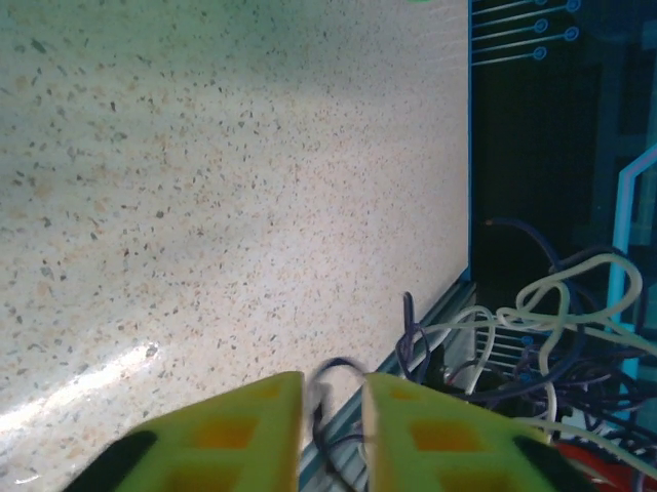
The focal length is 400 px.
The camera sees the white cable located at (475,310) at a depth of 69 centimeters.
